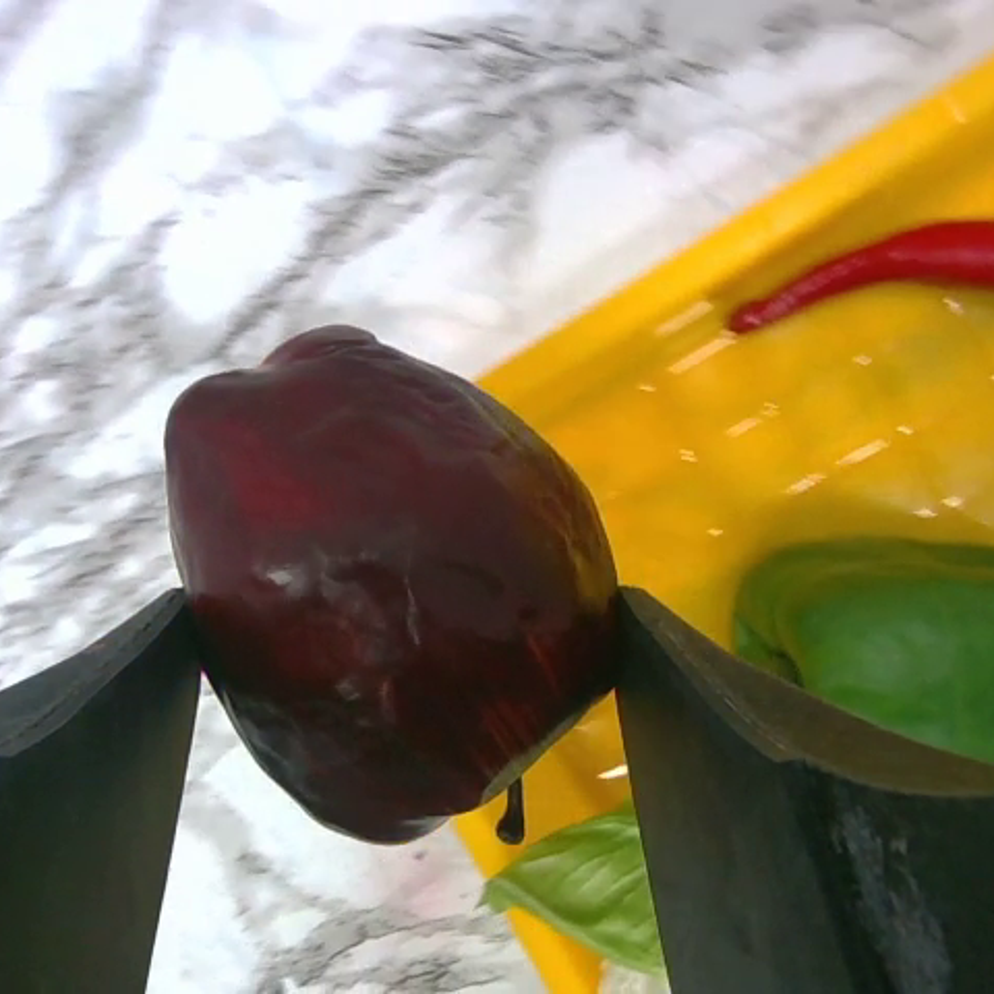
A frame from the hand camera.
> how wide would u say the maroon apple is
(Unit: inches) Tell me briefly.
The maroon apple: about 2.6 inches.
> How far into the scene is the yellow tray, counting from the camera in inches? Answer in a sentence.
The camera is 9.2 inches from the yellow tray.
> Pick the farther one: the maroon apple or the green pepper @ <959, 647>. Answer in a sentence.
The green pepper is more distant.
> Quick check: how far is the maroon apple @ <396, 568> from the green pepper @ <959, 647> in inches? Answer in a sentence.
It's about 5.3 inches.
